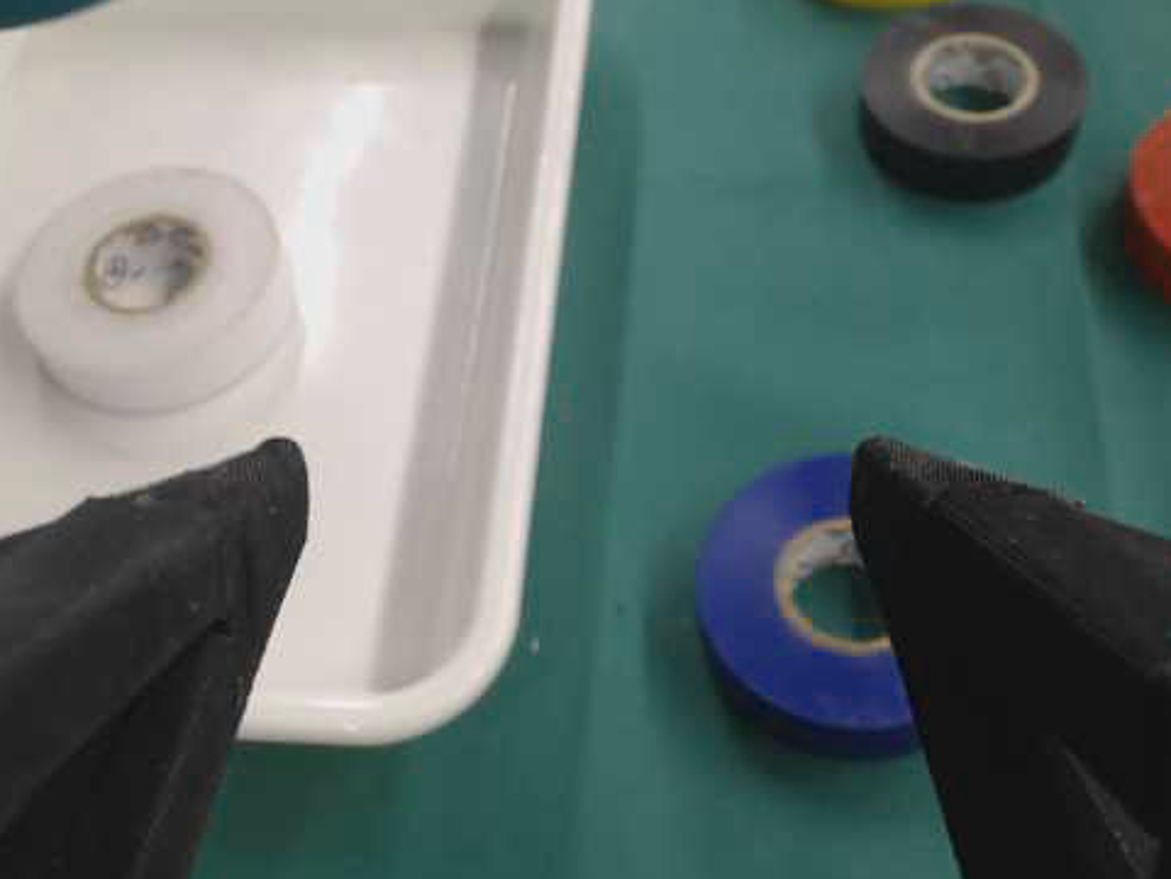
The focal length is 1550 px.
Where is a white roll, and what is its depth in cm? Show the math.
Pixel: (152, 284)
Edge pixels: (36, 351), (276, 231)
Apparent span = √((276 − 36)² + (351 − 231)²) = 268 px
Real span ≈ 7.5 cm
Depth = focal length × real span / apparent span = 1550 × 7.5 / 268 = 43.4 cm
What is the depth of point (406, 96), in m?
0.508
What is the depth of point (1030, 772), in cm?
13.1
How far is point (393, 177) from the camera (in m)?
0.488
